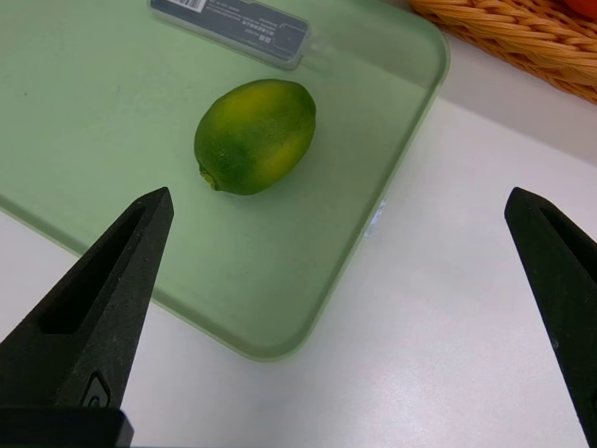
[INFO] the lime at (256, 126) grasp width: 8.7 cm.
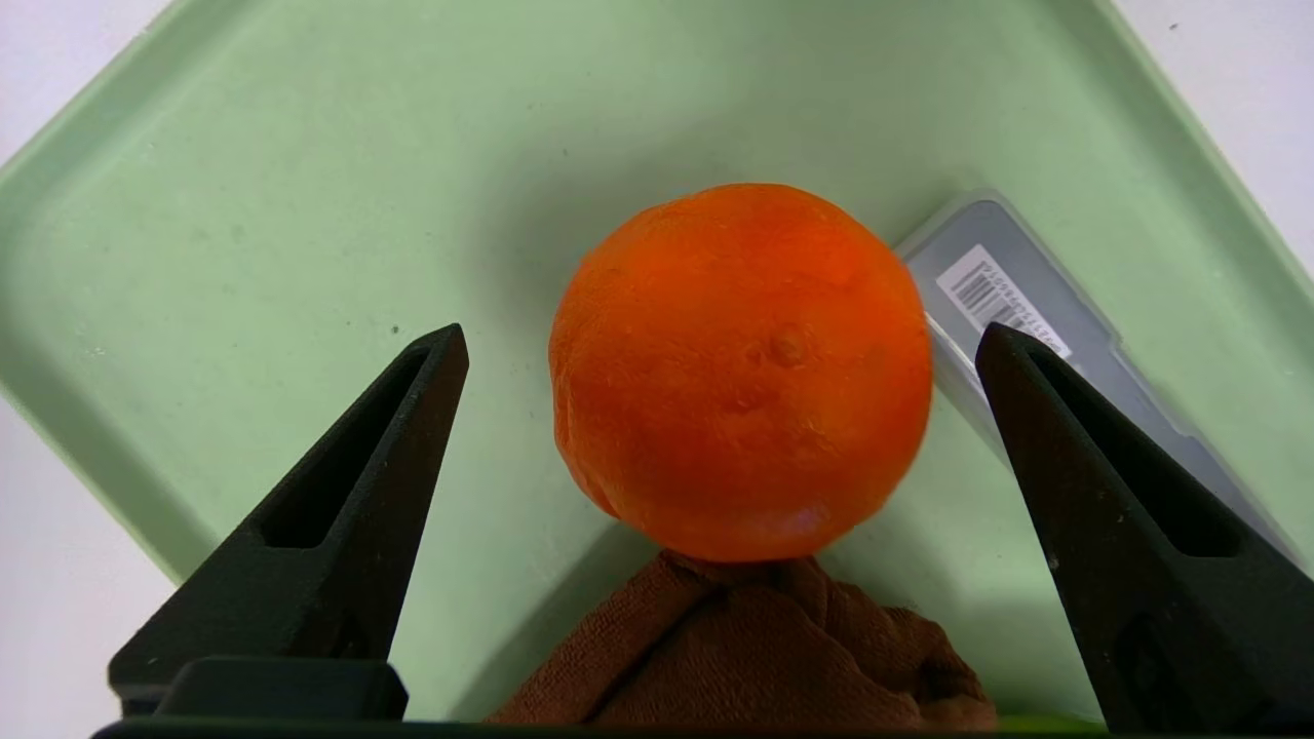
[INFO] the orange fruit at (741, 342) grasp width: 6.5 cm.
